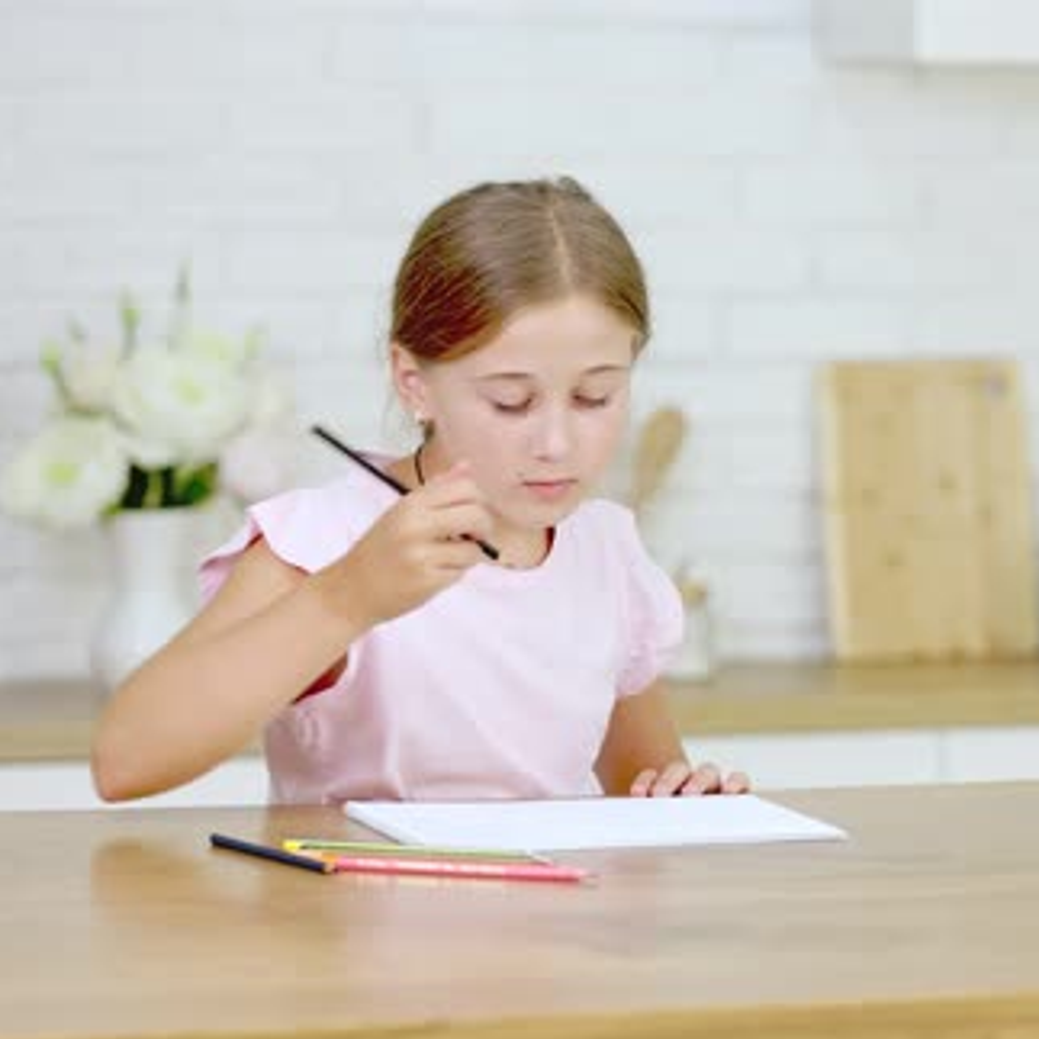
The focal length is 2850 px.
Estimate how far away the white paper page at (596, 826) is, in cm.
221.1
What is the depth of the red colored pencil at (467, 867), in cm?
198.1
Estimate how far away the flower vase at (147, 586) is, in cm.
387.5
